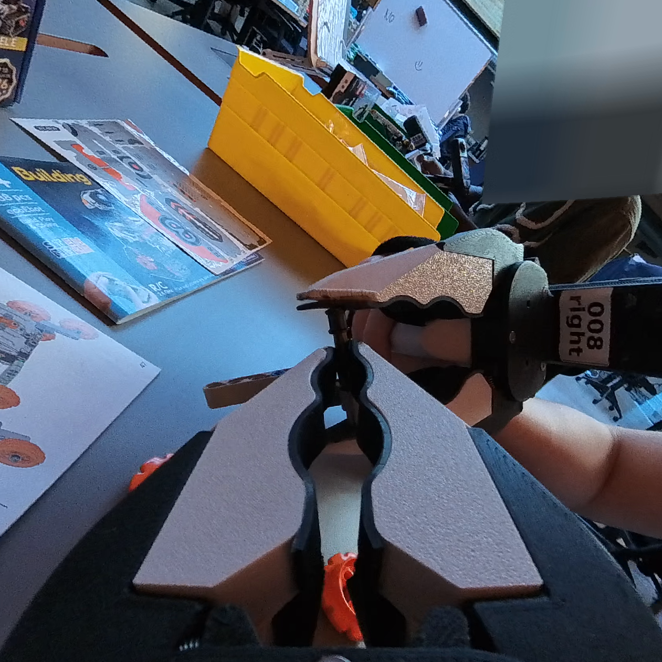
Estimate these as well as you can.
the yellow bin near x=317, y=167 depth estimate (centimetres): 49.3
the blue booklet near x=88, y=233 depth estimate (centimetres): 27.3
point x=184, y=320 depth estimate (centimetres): 27.5
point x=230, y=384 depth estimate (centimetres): 14.5
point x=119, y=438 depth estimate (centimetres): 18.8
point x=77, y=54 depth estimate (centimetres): 47.5
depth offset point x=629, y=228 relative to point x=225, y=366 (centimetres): 68.6
